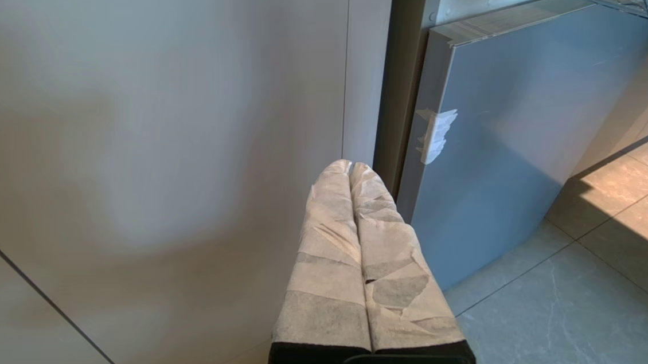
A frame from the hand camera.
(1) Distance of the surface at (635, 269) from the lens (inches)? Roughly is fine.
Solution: Roughly 45 inches from the viewpoint.
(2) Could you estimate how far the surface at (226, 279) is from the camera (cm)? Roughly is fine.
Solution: Approximately 63 centimetres.
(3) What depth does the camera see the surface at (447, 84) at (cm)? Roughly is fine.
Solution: Around 50 centimetres.
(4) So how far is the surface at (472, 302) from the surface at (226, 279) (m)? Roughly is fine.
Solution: Close to 0.76 metres.
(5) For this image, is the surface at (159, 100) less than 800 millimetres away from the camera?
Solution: Yes
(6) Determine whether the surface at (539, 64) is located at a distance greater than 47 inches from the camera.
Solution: No
